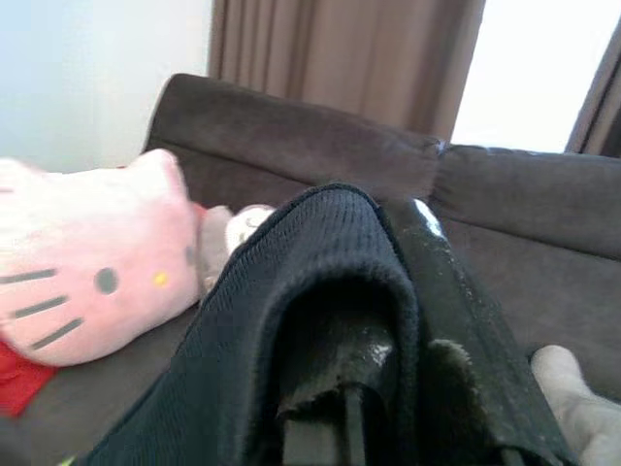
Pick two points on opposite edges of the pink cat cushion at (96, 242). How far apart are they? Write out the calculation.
Real size ≈ 32.5 cm
Edge pixels: (95, 170), (100, 356)
Size in pixels = √((100 − 95)² + (356 − 170)²) = 186 px
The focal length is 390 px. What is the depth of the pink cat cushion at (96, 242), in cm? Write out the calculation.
Depth = focal length × real size ÷ size in pixels = 390 × 32.5 ÷ 186 = 68.1 cm
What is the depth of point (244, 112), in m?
1.037
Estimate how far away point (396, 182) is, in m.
0.938
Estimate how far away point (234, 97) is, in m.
1.062
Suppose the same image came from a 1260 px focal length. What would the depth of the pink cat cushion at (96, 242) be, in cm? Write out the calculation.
Depth = focal length × real size ÷ size in pixels = 1260 × 32.5 ÷ 186 = 220.2 cm
